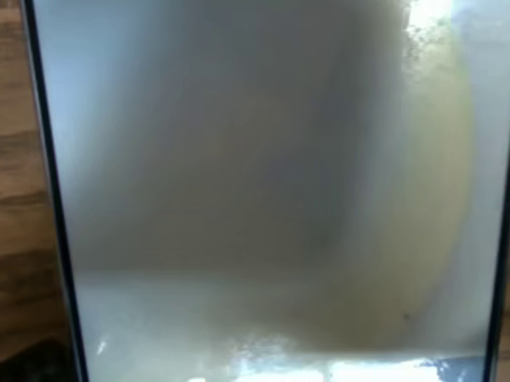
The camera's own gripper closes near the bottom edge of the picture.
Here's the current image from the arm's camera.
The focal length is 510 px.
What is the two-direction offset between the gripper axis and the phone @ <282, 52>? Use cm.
left 0.2, up 5.6
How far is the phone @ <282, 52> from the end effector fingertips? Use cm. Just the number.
5.8
